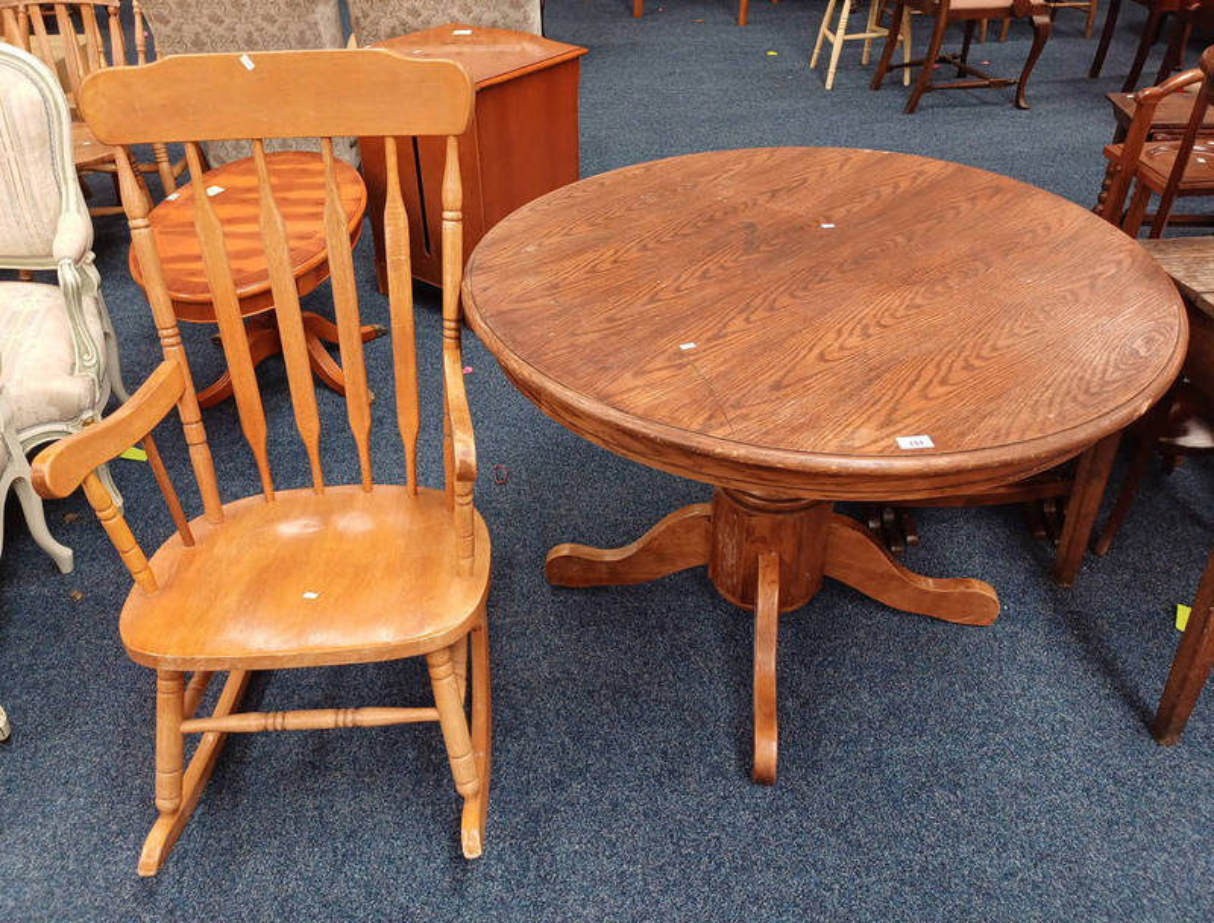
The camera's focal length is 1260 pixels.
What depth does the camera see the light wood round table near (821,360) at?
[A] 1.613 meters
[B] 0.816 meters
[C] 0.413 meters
A
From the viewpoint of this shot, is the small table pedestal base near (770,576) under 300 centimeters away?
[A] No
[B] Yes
B
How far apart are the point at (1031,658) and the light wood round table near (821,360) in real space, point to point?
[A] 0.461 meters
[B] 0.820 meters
B
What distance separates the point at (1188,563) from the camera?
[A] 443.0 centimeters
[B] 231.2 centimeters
B
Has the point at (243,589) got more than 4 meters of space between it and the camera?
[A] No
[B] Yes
A
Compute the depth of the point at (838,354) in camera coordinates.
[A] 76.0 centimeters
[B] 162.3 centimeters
B
